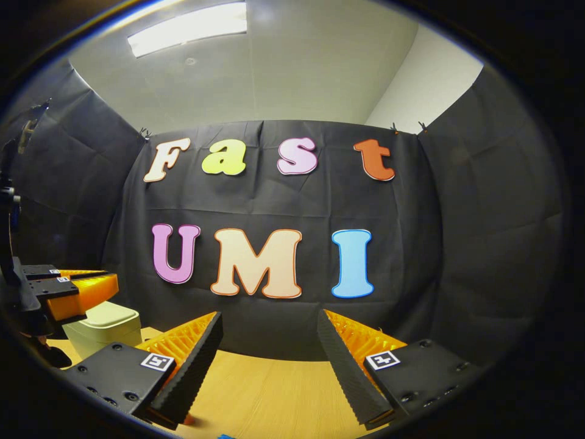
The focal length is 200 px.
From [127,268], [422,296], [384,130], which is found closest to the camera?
[422,296]

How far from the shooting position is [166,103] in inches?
70.78

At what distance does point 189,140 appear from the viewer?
3.187 feet

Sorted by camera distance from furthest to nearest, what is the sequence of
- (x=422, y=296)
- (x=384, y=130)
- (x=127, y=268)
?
(x=384, y=130), (x=127, y=268), (x=422, y=296)

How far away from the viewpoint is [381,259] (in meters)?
0.696

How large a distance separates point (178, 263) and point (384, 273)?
0.863 metres

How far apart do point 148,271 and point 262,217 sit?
0.642 meters

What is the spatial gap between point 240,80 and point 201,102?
2.239 ft

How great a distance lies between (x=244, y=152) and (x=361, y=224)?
0.682 m

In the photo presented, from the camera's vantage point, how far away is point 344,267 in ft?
2.285

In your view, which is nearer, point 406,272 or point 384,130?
point 406,272

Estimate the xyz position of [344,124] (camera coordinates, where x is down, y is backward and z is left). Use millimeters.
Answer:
(-632, -993, -322)

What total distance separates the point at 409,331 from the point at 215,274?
0.888m

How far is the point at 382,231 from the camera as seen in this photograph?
2.421 feet

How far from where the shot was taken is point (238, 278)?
0.714 m

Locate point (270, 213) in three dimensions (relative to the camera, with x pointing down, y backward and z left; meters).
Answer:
(-0.030, -0.800, 0.092)

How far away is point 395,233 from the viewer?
72.7 cm

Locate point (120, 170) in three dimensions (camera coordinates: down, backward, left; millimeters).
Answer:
(-358, -793, 1032)

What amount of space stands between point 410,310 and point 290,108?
2.736 meters

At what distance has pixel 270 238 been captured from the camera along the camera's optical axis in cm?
75.9

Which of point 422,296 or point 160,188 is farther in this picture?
point 160,188

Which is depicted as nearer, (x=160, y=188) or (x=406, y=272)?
(x=406, y=272)

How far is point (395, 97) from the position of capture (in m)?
1.519
